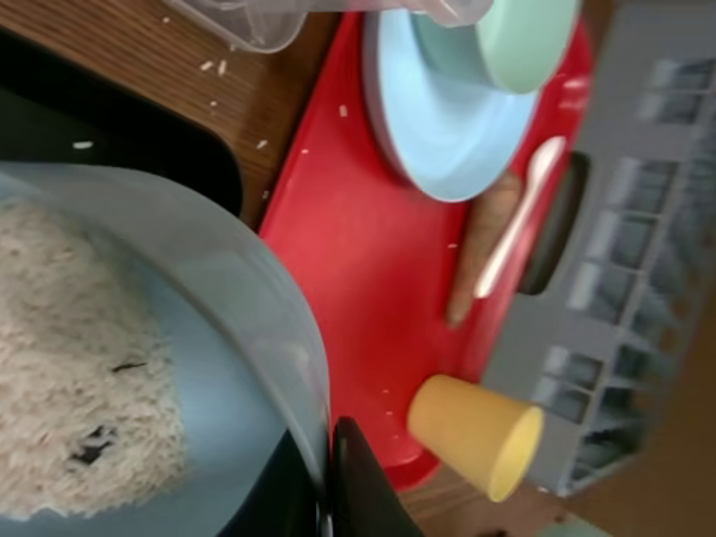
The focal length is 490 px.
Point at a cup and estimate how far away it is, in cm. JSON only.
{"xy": [473, 425], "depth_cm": 35.2}
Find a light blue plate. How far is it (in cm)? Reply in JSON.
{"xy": [451, 124], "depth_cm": 31.3}
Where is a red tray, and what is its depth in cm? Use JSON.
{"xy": [358, 233], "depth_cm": 28.8}
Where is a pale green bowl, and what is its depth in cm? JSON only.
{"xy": [503, 52], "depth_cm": 29.5}
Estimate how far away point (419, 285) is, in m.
0.35
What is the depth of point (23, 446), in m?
0.11
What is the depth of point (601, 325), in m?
0.43
